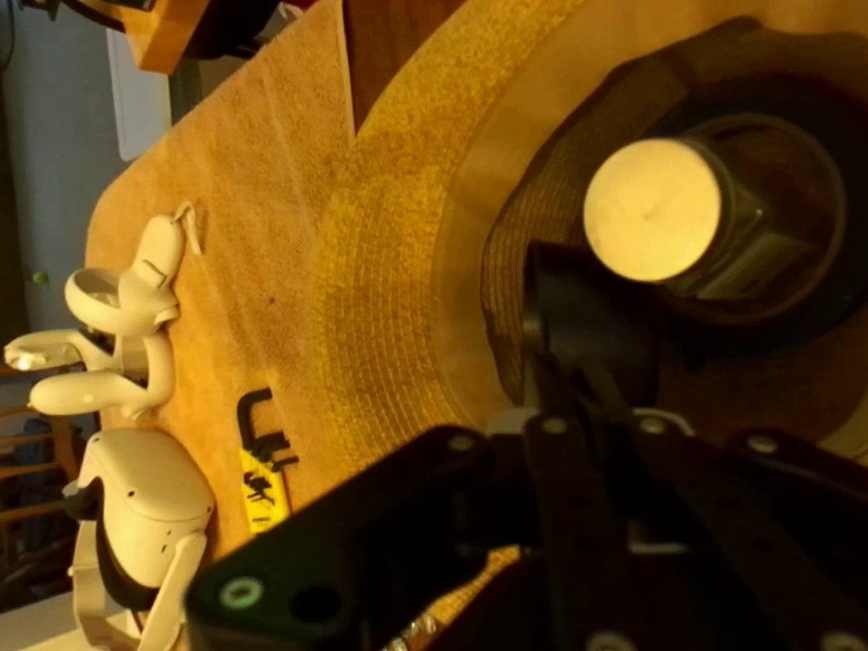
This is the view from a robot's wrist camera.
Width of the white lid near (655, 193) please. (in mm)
41 millimetres.

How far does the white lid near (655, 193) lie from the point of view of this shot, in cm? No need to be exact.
20 centimetres.

